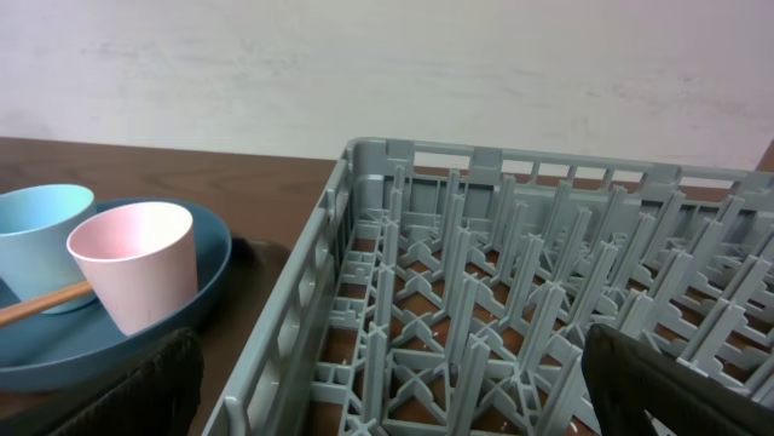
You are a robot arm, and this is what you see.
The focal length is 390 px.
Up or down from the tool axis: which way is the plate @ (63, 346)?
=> For pointing at the plate @ (63, 346), the required vertical shift in gripper coordinates is down.
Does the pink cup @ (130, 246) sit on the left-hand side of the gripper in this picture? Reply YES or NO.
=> YES
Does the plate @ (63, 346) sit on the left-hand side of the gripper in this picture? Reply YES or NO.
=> YES
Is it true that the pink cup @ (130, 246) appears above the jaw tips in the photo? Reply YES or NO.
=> YES.
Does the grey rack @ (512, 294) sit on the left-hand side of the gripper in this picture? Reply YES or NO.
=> NO
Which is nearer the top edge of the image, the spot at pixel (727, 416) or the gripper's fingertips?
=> The gripper's fingertips are closer to the top edge than the spot at pixel (727, 416).
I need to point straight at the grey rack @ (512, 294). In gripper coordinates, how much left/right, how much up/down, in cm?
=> The gripper should go 10.4 cm right and 12.1 cm down.
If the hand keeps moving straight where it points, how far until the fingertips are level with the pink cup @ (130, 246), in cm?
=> It's 18.5 cm.
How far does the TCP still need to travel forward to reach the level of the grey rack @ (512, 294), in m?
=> 0.195 m in the pointing direction.
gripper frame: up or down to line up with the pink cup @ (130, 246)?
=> For pointing at the pink cup @ (130, 246), the required vertical shift in the end effector's frame is down.
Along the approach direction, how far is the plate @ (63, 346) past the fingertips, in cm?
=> Approx. 14.4 cm.
